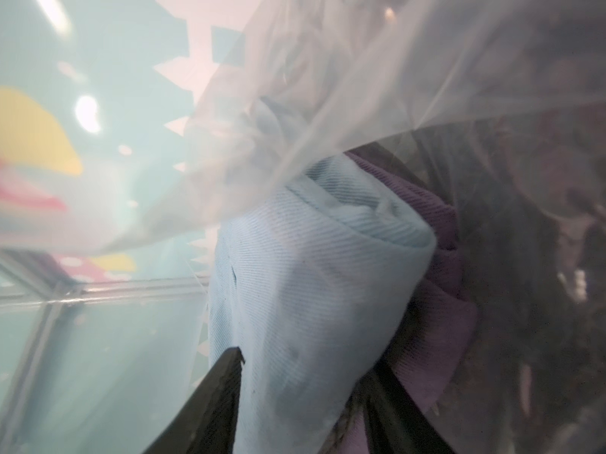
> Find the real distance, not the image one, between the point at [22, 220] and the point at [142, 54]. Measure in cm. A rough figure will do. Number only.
32
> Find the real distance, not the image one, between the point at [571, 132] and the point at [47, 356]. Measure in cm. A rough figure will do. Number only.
70
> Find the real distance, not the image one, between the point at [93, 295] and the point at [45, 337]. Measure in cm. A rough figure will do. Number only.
9
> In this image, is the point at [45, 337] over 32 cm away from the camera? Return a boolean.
true
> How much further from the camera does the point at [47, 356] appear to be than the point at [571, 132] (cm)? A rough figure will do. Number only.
39
